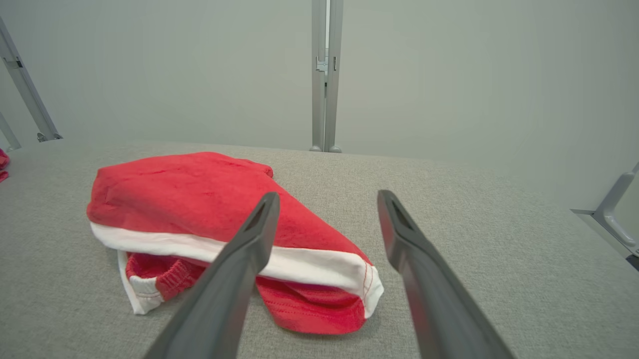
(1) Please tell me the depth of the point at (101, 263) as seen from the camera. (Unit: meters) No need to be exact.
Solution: About 0.23 meters.
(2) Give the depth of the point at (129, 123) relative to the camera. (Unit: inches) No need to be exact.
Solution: About 33 inches.
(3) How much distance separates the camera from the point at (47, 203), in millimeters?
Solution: About 305 millimeters.
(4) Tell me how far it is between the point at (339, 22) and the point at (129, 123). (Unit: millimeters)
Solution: About 760 millimeters.
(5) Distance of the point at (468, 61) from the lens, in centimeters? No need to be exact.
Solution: About 63 centimeters.
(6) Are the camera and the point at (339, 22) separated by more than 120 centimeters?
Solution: No.
